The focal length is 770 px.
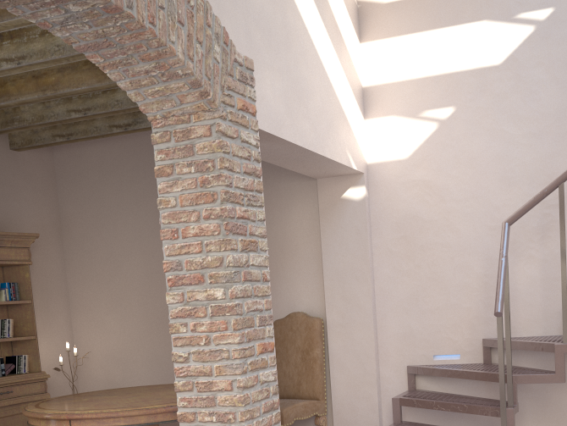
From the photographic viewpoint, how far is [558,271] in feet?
17.8

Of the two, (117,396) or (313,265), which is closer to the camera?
(117,396)

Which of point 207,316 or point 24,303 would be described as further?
point 24,303

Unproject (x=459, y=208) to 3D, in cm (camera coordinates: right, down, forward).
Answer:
(130, -4, 575)

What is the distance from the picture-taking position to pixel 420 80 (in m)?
5.97

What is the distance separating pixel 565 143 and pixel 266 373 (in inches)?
112

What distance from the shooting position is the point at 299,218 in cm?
628

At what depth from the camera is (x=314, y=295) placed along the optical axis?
618 centimetres

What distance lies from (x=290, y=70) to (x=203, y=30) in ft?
3.42

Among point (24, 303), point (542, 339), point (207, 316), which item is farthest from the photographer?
point (24, 303)

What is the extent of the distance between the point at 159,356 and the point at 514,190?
329cm

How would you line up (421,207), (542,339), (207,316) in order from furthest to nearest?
(421,207) > (542,339) > (207,316)

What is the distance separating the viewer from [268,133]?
450 cm

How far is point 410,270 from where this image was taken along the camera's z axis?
5.87m

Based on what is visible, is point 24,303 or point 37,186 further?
point 37,186

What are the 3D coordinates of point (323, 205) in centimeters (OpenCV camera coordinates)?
(31, -5, 611)

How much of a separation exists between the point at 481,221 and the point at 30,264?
355cm

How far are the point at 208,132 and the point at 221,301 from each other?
0.81m

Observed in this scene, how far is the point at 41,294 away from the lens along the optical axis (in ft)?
22.5

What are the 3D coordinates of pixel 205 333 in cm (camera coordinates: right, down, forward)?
(-40, 60, 391)

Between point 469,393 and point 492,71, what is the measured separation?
91.3 inches

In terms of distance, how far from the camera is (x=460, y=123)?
5.81m

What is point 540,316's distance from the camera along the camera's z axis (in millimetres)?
5431
